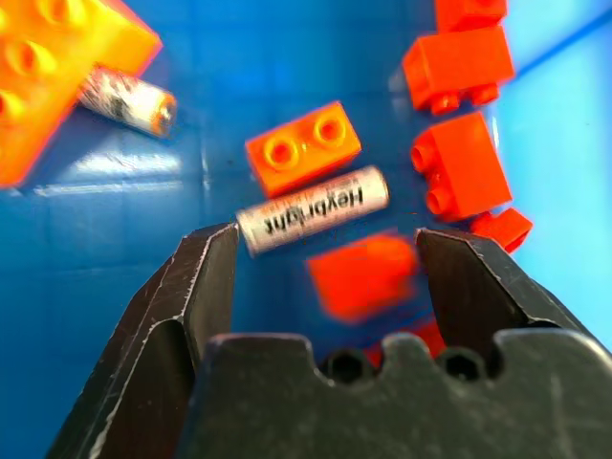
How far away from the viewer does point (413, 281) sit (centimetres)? 12.3
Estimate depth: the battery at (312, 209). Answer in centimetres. 11.3
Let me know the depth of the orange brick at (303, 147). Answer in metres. 0.110
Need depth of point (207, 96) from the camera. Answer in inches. 5.0
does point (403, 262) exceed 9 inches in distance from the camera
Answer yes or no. no
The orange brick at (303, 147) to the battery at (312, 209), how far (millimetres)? 18
